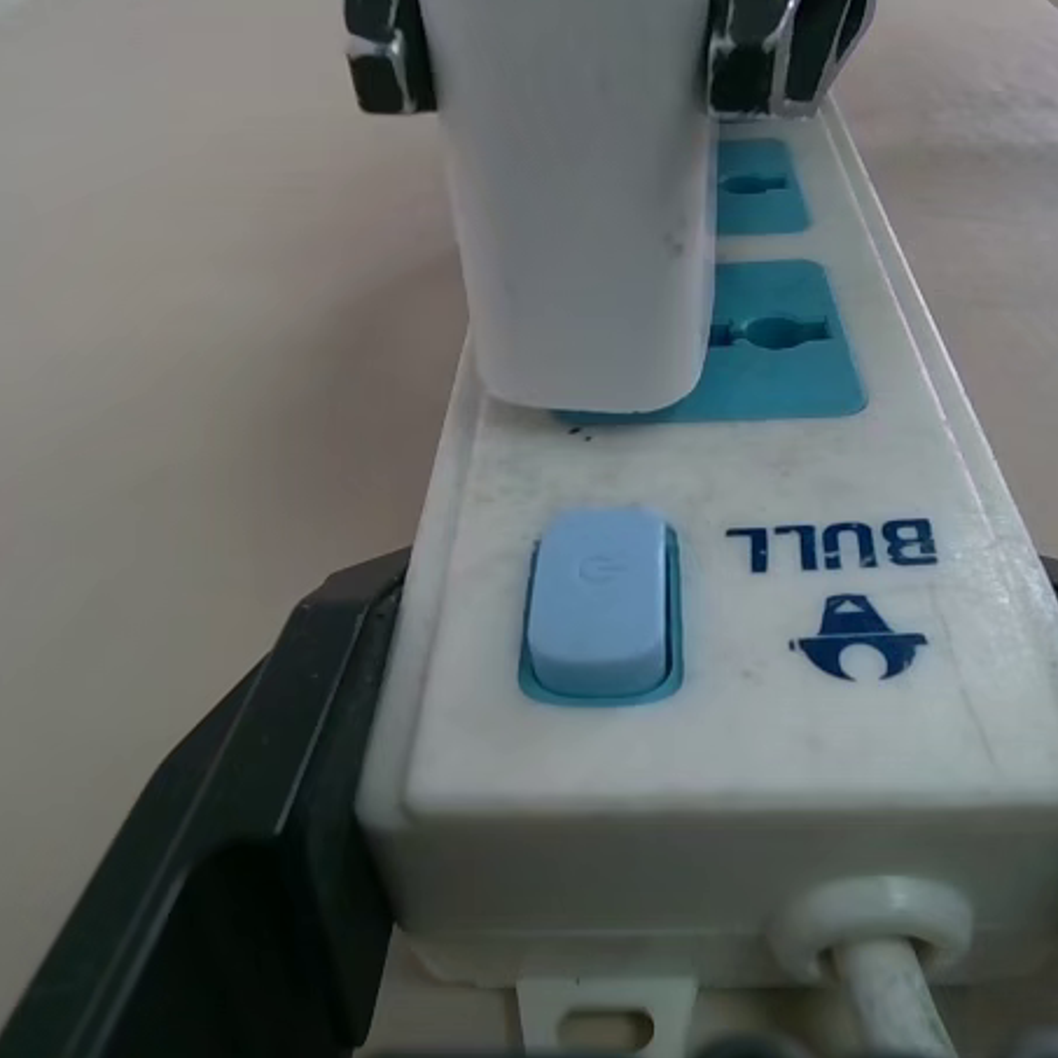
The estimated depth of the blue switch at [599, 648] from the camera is 6.9 centimetres.
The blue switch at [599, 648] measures 1.1 centimetres across.
